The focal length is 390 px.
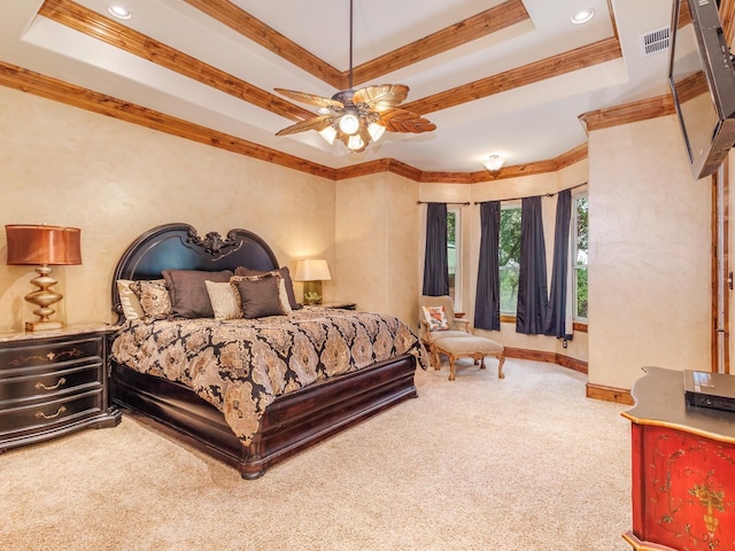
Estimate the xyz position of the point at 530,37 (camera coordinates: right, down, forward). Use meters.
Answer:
(1.28, -1.88, 3.05)

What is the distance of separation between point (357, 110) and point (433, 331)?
3274mm

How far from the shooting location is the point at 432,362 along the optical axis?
5141 millimetres

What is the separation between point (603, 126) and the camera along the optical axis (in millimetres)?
3785

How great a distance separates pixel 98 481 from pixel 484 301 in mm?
5012

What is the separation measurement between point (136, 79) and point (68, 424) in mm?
2745

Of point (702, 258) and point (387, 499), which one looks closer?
point (387, 499)

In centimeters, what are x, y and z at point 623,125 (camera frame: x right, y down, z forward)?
(244, -143, 369)

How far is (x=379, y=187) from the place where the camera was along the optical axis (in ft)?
17.8

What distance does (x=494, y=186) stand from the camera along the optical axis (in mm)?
5930

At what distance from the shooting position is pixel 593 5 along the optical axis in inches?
106

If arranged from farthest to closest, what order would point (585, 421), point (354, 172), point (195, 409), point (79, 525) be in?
point (354, 172) > point (585, 421) > point (195, 409) > point (79, 525)

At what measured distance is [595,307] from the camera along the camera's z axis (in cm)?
386

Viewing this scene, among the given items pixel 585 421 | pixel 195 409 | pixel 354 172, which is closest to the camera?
pixel 195 409

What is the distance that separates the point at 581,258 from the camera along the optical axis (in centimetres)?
515

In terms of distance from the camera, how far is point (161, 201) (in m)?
3.93

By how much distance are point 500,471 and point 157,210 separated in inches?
150

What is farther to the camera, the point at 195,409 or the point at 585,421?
the point at 585,421

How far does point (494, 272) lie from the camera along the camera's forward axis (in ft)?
19.1

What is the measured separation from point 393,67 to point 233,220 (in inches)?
96.5

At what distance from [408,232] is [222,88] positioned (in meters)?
3.09

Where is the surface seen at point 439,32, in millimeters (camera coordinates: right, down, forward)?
(601, -2035, 3242)

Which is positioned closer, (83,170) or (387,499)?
(387,499)
